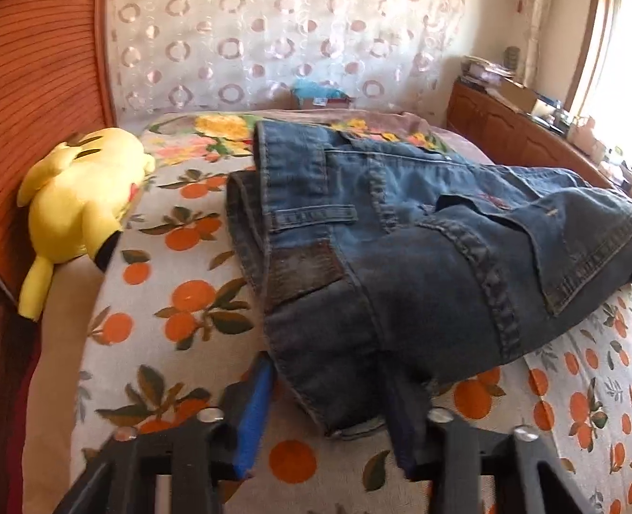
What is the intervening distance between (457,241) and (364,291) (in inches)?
1.86

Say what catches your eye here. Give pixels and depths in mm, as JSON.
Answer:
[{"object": "orange-print bedspread", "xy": [179, 311], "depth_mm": 152}, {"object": "yellow plush toy", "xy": [79, 206], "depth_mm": 360}]

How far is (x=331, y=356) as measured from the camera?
0.110 metres

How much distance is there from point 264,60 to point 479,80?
1.387m

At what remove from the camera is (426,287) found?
11.0 centimetres

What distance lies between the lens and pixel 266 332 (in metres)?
0.119

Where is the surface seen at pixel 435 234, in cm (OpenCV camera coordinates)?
(5.3, -1.1, 12.5)

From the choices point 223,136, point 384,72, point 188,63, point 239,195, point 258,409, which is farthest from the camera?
point 384,72

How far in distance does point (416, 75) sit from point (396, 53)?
0.685 ft

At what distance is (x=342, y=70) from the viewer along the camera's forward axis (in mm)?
1588

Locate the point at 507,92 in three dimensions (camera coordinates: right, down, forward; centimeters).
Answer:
(113.9, -104.8, 133.7)

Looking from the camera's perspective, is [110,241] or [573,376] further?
[110,241]

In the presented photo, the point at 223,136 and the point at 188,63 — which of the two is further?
the point at 188,63

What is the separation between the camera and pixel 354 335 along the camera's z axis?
10.9 cm

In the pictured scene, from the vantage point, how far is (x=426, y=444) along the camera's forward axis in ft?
0.202

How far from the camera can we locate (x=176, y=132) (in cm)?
86.8

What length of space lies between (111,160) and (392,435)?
626 mm

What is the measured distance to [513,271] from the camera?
10.8cm
